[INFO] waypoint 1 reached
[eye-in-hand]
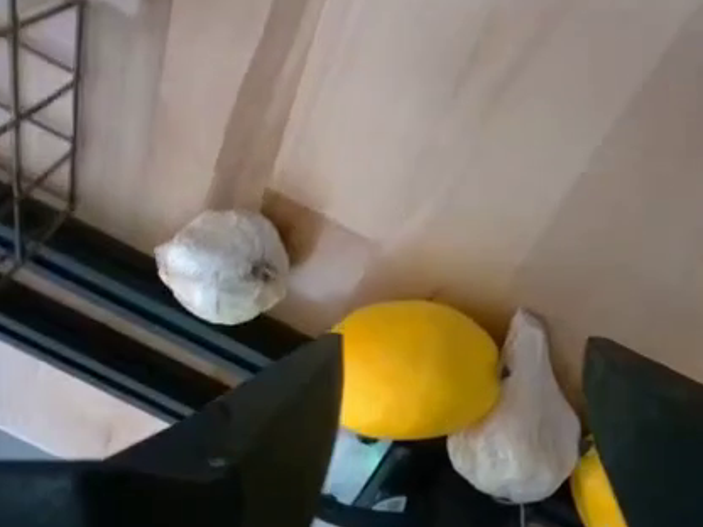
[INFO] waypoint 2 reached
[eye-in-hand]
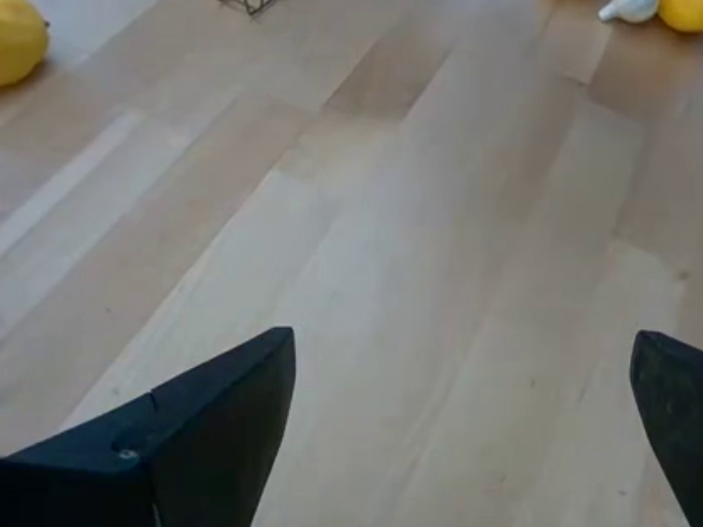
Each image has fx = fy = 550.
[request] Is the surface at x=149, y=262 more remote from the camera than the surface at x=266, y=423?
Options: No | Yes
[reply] Yes
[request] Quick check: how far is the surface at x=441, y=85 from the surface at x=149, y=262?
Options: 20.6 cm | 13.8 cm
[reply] 20.6 cm
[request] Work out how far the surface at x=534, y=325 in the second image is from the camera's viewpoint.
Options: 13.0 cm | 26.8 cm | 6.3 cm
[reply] 26.8 cm
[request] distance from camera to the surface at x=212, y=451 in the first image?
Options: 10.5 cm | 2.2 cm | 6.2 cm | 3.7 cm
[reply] 6.2 cm
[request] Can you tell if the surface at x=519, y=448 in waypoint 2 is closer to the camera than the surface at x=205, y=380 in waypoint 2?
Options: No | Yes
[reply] No
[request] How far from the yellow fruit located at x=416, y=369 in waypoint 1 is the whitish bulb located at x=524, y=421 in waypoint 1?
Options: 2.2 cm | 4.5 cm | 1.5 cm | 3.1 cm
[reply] 4.5 cm
